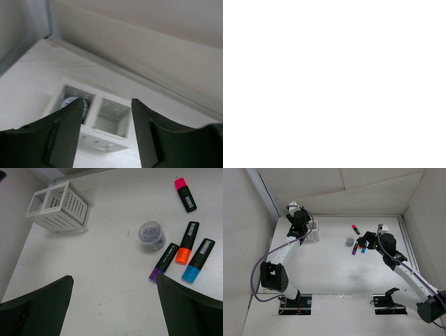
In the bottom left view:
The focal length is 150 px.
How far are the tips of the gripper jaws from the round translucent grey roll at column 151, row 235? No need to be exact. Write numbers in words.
Two hundred thirty-one millimetres.
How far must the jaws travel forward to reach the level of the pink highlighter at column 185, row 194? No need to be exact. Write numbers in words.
Two hundred eighty-seven millimetres.
